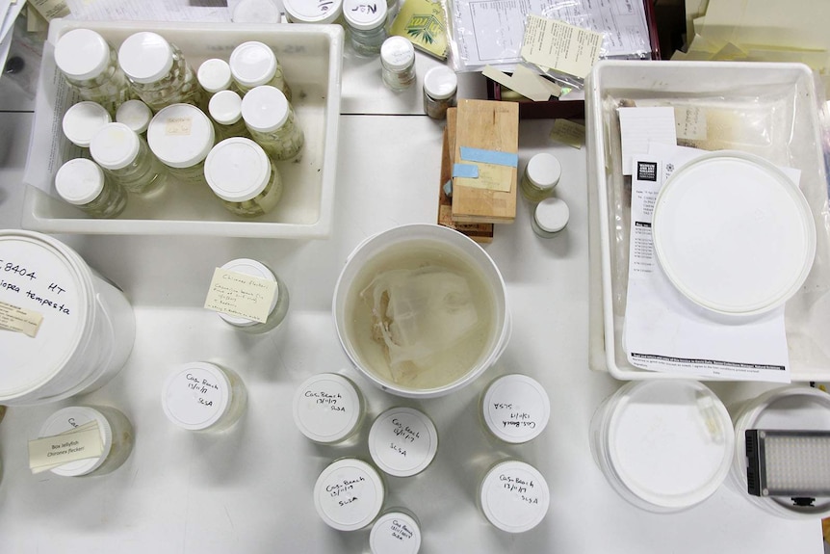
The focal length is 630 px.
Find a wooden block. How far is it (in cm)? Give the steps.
Position in the image: (491, 177)
Edges: (483, 223), (488, 100)
Span in the image = √((488 - 483)² + (223 - 100)²) = 123 px
Physical span ≈ 14.9 cm
Distance = focal length · physical span / span in the image = 630 · 14.9 / 123 = 76.3 cm
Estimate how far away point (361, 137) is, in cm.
91.0
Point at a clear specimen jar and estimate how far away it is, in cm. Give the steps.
Position in the image: (158, 71)
Edges: (125, 39), (198, 104)
Span in the image = √((198 - 125)² + (104 - 39)²) = 98 px
Physical span ≈ 11.8 cm
Distance = focal length · physical span / span in the image = 630 · 11.8 / 98 = 75.9 cm
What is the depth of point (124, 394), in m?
0.821
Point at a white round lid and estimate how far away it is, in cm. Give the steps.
Position in the image: (733, 234)
Edges: (673, 174), (794, 292)
Span in the image = √((794 - 673)² + (292 - 174)²) = 169 px
Physical span ≈ 19.2 cm
Distance = focal length · physical span / span in the image = 630 · 19.2 / 169 = 71.6 cm
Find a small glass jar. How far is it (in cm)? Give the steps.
Position in the image: (108, 433)
Edges: (41, 426), (132, 448)
Span in the image = √((132 - 41)² + (448 - 426)²) = 94 px
Physical span ≈ 11.2 cm
Distance = focal length · physical span / span in the image = 630 · 11.2 / 94 = 75.1 cm
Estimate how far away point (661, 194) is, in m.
0.725
